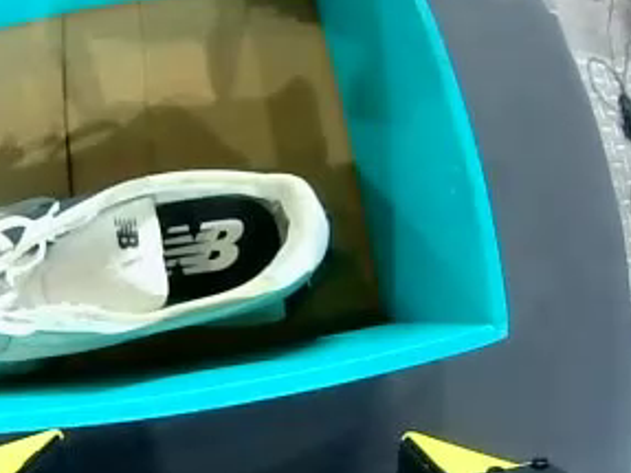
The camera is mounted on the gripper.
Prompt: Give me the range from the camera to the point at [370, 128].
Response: Roughly 31.7 cm

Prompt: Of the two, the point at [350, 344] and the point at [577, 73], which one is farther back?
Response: The point at [577, 73]

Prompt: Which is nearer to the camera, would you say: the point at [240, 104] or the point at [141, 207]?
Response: The point at [141, 207]

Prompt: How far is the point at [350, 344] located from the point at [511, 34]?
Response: Roughly 39.0 cm

